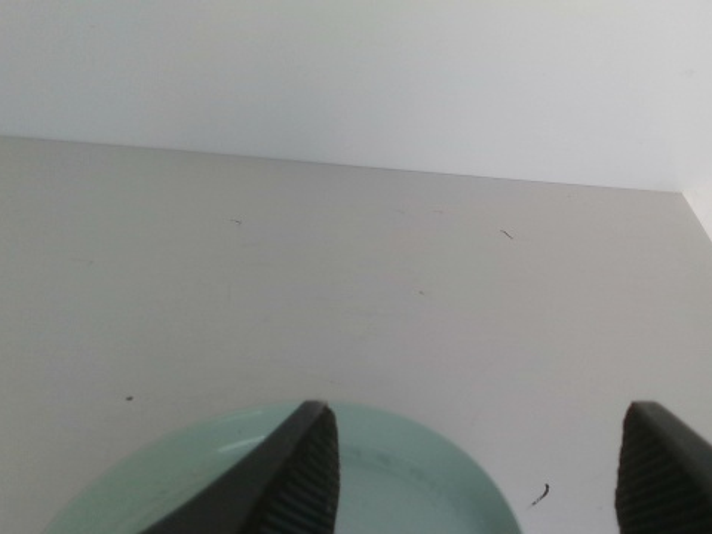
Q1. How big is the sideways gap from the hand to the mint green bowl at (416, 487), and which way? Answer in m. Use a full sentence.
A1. Centering the tool tip on the mint green bowl calls for a sideways translation of 0.022m left.

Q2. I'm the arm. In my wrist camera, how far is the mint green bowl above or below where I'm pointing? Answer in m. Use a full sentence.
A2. The tool-frame vertical offset from the gripper line to the mint green bowl comes out to 0.132m down.

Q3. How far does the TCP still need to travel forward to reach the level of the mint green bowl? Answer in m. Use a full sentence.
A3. Projected onto the approach axis, the distance from the fingertips to the mint green bowl comes to 0.155m.

